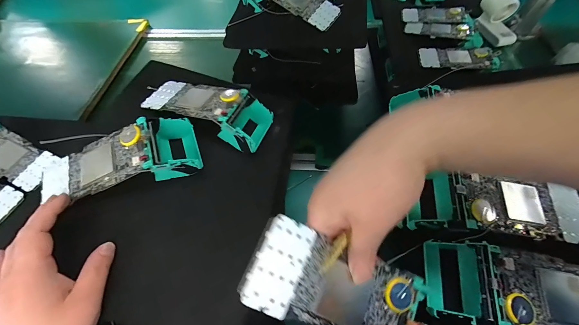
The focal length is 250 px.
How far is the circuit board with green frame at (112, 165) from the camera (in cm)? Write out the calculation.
Opposite edges: (43, 174), (197, 142)
True span ≈ 18.4 cm
Span in pixels = sqrt((197 - 43)^2 + (174 - 142)^2) = 157 px
Distance from the camera = focal length * true span / span in pixels = 250 * 18.4 / 157 = 29.3 cm
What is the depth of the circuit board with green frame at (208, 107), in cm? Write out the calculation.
Opposite edges: (158, 86), (266, 134)
True span ≈ 16.8 cm
Span in pixels = sqrt((266 - 158)^2 + (134 - 86)^2) = 118 px
Distance from the camera = focal length * true span / span in pixels = 250 * 16.8 / 118 = 35.6 cm
